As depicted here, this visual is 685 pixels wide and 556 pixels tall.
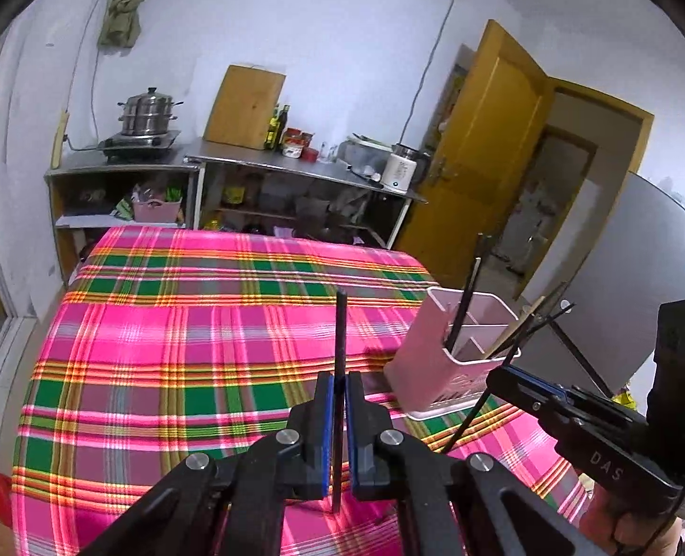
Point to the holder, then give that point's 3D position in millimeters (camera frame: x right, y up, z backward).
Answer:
(444, 371), at (112, -101, -293)

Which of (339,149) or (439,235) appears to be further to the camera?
(439,235)

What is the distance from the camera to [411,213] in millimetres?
1622

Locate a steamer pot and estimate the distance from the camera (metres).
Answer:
(149, 111), 0.873 metres

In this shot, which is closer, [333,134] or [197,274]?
[197,274]

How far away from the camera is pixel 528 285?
2735 millimetres

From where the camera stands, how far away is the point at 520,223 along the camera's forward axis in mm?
3341

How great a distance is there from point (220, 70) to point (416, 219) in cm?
138.8

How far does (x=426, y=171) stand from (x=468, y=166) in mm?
385

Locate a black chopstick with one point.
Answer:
(341, 333)

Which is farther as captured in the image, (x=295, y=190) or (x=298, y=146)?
(x=295, y=190)

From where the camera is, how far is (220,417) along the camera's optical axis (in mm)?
256

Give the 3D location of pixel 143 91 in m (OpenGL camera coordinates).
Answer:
(-1.027, 1.012, -1.017)

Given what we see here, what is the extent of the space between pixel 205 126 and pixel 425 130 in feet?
4.432

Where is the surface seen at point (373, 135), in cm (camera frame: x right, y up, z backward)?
(18.7, 87.9, -163.2)

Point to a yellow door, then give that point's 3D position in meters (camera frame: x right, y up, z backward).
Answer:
(482,130), at (0.816, 0.889, -1.416)

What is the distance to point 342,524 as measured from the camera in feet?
0.649

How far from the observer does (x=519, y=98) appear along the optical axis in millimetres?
1328

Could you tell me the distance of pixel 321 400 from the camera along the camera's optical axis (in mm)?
98

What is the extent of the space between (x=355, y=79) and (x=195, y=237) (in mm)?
1411

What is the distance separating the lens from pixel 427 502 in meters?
0.050
